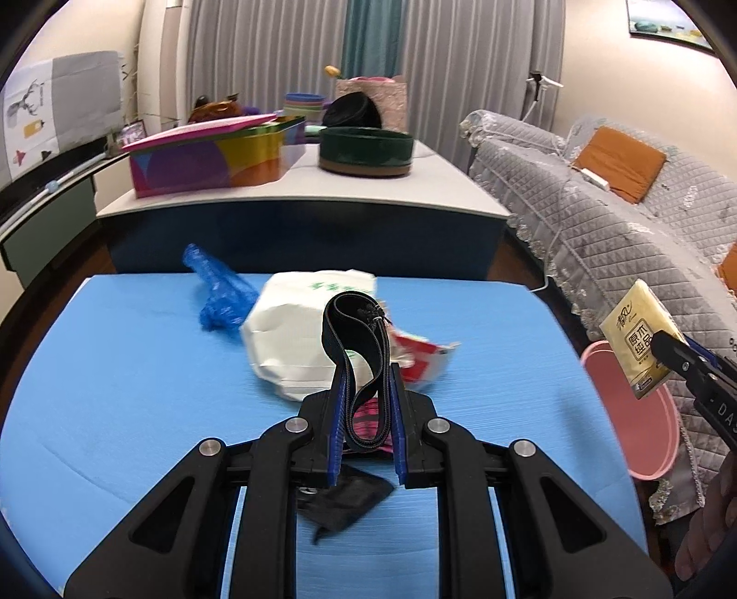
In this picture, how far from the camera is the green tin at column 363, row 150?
332 mm.

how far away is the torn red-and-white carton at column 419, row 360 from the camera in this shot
204 mm.

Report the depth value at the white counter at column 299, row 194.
291 mm.

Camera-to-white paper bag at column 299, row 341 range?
196 mm.

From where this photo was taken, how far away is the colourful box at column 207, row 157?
274 mm.

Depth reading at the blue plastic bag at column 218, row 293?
232 mm.

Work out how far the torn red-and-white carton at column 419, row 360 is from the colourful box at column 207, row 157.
329 mm.

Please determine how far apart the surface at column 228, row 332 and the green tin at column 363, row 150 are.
273 mm.

